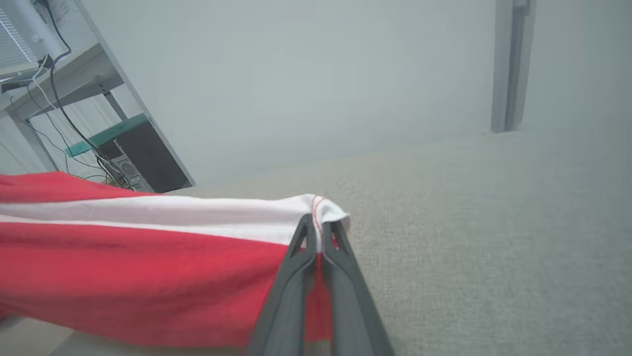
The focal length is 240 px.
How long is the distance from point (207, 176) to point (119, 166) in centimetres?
73.4

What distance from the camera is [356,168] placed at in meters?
0.34

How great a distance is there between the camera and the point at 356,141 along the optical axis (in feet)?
2.18

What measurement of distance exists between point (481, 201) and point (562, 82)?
513 mm

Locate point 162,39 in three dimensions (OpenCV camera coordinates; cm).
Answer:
(-39.8, -41.5, 62.3)

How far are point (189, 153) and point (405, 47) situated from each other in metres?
0.71

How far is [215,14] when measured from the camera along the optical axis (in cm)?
56.2

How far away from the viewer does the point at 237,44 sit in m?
0.59

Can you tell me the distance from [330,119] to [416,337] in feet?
1.91

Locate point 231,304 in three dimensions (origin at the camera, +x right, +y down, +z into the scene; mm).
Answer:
(-44, 56, 129)

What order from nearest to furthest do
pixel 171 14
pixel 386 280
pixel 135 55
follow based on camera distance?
pixel 386 280 → pixel 171 14 → pixel 135 55

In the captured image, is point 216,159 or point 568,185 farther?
point 216,159

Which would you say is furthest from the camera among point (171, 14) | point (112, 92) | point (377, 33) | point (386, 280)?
point (112, 92)

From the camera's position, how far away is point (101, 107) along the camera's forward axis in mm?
2109

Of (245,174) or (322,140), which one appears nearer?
(322,140)

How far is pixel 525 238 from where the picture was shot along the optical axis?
17.2 cm

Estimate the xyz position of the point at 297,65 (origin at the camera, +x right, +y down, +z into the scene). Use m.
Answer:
(-0.041, -0.323, 0.587)

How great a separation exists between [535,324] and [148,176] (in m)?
1.70

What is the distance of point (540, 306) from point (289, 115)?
0.64 m

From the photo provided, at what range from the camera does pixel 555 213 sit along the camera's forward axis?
0.597 feet

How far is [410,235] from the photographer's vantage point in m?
0.21

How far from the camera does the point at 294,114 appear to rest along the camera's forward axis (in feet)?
2.17

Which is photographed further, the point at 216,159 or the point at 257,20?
the point at 216,159
